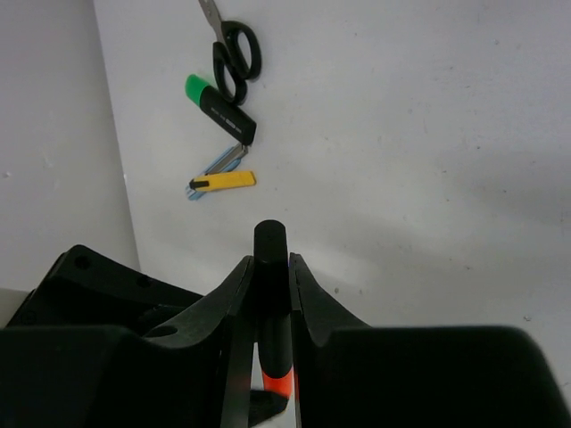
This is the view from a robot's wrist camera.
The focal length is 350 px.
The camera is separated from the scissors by 301 mm.
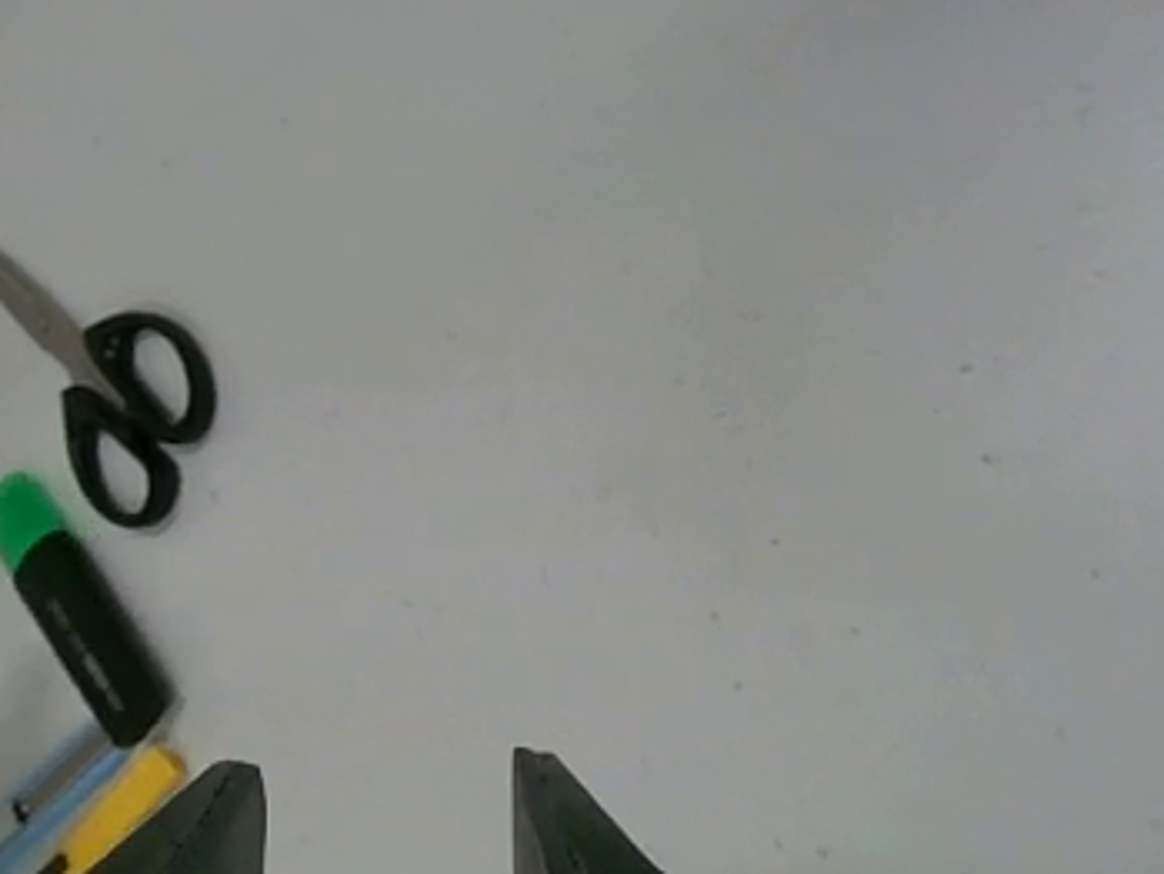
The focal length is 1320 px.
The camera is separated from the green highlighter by 401 mm.
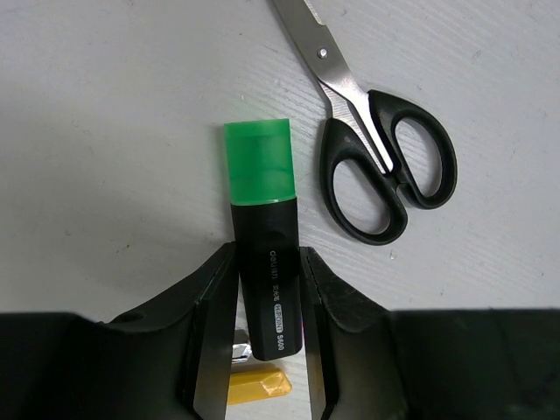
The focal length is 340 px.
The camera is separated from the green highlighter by 124 mm.
